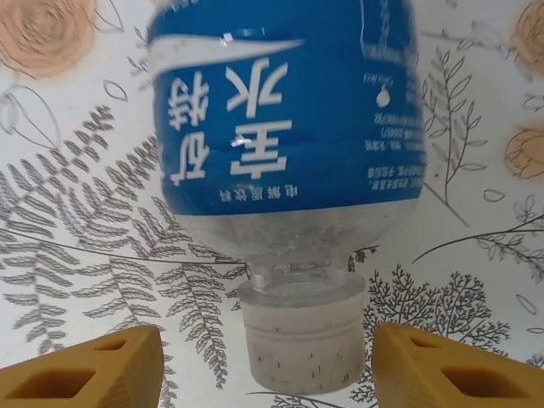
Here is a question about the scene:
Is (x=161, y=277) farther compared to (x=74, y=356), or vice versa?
(x=161, y=277)

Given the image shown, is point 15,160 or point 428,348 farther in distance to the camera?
point 15,160

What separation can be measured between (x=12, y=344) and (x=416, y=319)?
139 millimetres

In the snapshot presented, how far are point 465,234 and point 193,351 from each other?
101 millimetres

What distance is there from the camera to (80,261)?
0.133 meters

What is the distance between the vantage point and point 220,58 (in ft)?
0.235

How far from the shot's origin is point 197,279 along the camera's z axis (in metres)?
0.134

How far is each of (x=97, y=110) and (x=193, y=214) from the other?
0.076 m

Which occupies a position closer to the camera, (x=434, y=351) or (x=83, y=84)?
(x=434, y=351)

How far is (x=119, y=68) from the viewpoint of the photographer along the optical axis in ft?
0.432

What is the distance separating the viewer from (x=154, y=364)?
3.48 inches

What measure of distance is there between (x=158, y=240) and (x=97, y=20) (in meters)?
0.078

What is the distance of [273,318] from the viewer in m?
0.089

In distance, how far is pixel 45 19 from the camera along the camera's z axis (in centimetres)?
13.1

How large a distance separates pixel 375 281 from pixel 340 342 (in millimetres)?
49

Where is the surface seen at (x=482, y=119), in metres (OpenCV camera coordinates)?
(0.071, -0.029, 0.134)

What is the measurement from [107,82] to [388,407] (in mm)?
126

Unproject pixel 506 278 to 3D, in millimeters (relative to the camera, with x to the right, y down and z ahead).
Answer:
(80, 26, 135)

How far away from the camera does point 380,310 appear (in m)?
0.135

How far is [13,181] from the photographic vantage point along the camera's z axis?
0.433 feet

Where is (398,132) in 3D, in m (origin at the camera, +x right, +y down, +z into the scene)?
(0.025, -0.014, 0.078)
